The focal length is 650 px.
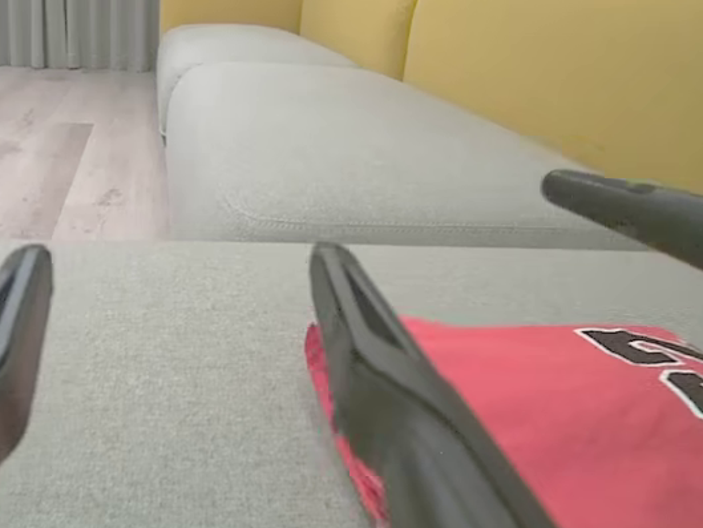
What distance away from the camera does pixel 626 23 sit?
1029mm

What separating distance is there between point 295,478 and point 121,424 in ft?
0.27

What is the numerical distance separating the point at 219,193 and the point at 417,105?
58.9cm

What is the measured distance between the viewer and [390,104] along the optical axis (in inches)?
48.30

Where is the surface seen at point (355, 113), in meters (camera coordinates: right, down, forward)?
(0.005, -0.247, 1.087)

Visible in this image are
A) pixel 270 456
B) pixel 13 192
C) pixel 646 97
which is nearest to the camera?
pixel 270 456

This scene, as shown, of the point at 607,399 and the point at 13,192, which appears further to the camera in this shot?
the point at 13,192

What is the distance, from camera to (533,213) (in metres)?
0.77

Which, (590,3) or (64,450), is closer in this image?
(64,450)

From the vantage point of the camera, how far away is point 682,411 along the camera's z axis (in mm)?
309

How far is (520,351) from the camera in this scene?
0.34m

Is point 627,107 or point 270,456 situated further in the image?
point 627,107

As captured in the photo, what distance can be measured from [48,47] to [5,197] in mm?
2345

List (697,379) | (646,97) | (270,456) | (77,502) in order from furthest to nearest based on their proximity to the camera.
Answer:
(646,97) > (697,379) > (270,456) > (77,502)

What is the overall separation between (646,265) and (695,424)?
296 mm

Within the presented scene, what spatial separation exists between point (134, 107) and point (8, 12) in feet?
4.53

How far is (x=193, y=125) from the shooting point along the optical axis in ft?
3.65

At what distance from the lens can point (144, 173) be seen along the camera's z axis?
1.85 meters

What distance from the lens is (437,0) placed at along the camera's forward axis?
163.5 cm

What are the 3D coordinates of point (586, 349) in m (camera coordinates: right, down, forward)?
(0.108, 0.040, 0.349)

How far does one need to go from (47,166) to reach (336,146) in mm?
1275

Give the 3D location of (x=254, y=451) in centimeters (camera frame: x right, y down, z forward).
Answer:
(-4.3, 8.2, 28.9)

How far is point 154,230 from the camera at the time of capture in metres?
1.46
